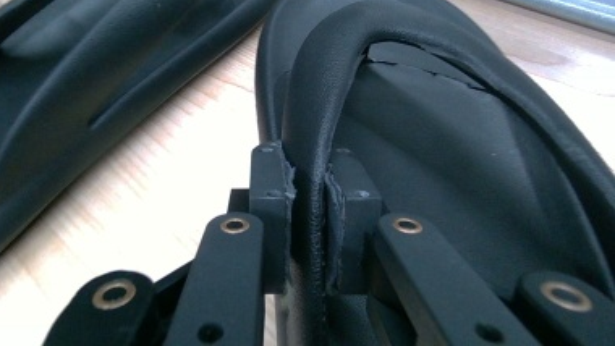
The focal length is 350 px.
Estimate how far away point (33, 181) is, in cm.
15.5
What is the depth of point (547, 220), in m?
0.12
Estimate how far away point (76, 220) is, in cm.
17.1
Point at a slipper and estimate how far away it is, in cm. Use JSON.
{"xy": [55, 75], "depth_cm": 14.1}
